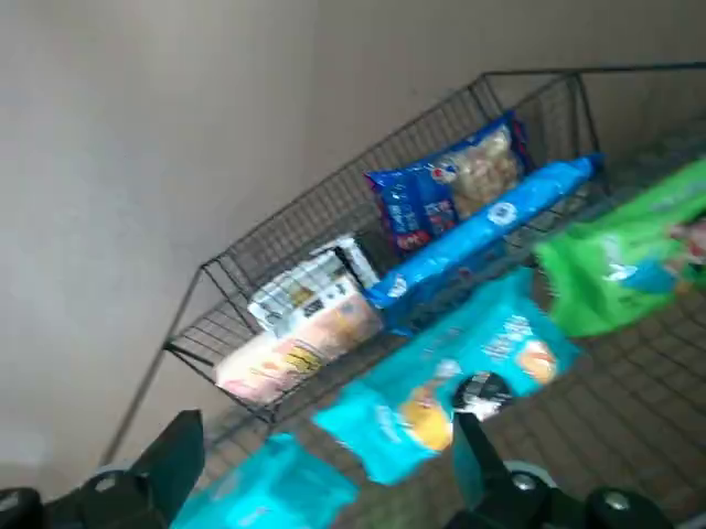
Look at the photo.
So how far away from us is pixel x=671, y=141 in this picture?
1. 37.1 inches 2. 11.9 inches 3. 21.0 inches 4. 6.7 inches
3
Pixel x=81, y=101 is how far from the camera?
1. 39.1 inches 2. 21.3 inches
2
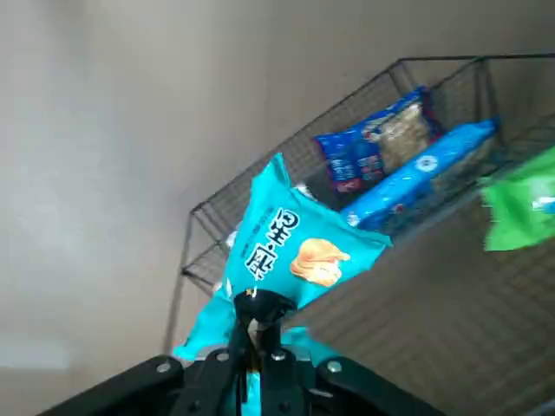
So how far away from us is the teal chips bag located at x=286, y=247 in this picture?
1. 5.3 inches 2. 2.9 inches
1
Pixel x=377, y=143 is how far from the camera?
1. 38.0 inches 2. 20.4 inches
2
